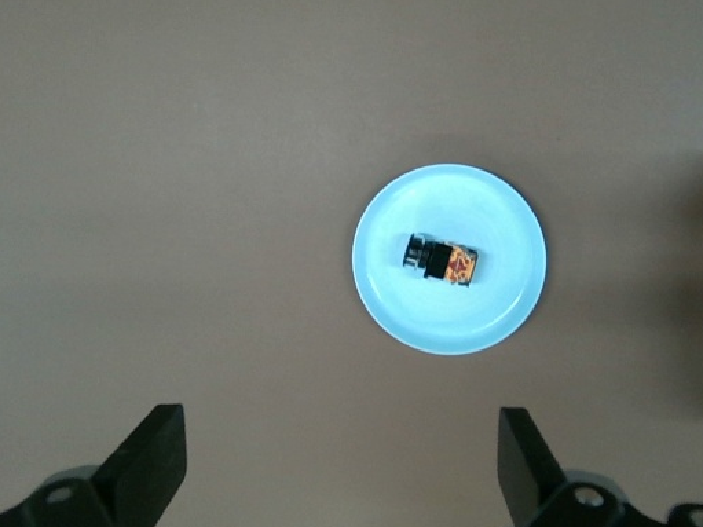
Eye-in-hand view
left or right of the gripper, the plate at column 458, row 204?
Answer: right
From the tips of the fingers, how far forward along the approach axis is the plate at column 458, row 204 (millimeters)? Digits only.
Answer: 360
